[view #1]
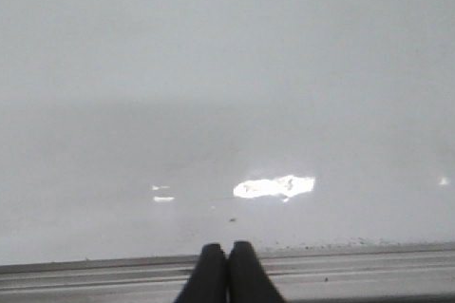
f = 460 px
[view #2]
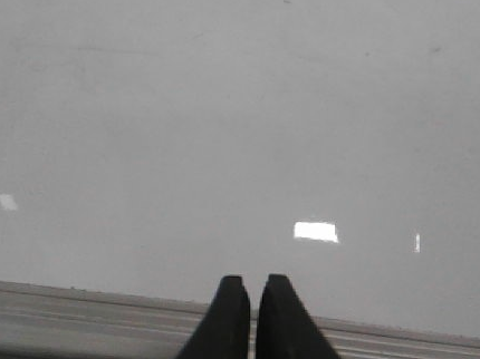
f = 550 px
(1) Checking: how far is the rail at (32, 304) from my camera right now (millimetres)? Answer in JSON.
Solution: {"value_mm": 167}
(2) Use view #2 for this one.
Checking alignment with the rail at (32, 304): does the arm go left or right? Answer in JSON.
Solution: {"value": "left"}
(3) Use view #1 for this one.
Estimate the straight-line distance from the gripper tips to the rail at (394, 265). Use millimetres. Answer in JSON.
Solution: {"value_mm": 78}
